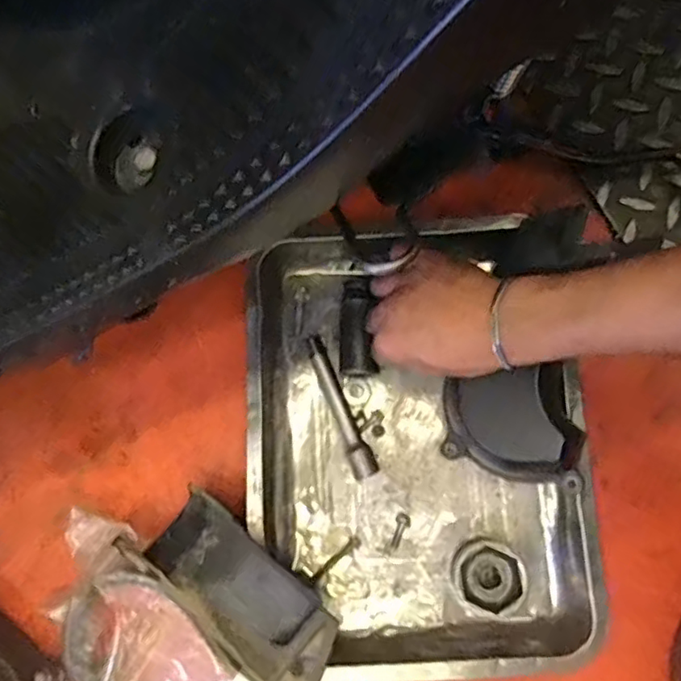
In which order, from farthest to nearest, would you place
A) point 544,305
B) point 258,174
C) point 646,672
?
point 646,672 → point 544,305 → point 258,174

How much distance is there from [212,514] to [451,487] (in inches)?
7.54

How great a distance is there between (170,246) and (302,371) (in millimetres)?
293

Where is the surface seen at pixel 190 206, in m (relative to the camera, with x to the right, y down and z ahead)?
(-0.054, -0.049, 0.218)

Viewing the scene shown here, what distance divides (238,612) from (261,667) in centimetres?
4.0

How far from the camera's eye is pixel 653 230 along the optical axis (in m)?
0.53

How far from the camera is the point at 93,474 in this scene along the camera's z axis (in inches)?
19.92

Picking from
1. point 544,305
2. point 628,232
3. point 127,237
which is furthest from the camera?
point 628,232

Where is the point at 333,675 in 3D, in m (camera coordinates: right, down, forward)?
(-0.005, 0.240, 0.432)

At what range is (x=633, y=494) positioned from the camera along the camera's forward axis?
1.604 feet

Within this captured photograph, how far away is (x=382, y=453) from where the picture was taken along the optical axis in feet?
1.63

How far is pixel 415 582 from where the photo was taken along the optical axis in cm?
47.7

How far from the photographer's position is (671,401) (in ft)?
1.64

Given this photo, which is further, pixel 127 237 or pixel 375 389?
pixel 375 389

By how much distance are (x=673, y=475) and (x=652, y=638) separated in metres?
0.13

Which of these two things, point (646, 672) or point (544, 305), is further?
point (646, 672)

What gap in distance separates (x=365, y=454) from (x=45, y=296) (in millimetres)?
301

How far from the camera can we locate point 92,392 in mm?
516

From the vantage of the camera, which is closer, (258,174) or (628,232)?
(258,174)

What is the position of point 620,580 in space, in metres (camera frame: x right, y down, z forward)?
(0.220, 0.189, 0.476)

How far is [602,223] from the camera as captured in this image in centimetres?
52.7

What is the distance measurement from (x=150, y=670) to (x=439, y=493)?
0.26 metres

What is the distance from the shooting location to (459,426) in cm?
45.8
